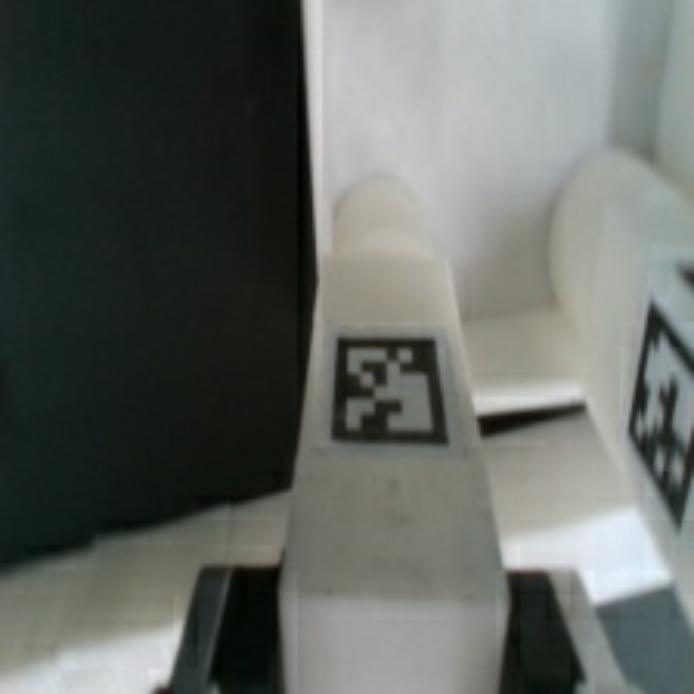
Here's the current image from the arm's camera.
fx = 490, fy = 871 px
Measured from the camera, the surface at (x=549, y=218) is 15.6 centimeters away.
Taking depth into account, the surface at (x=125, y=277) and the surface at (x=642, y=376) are 14.7 centimeters apart.
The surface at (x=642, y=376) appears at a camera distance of 11.5 centimeters.
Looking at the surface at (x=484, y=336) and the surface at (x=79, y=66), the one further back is the surface at (x=484, y=336).
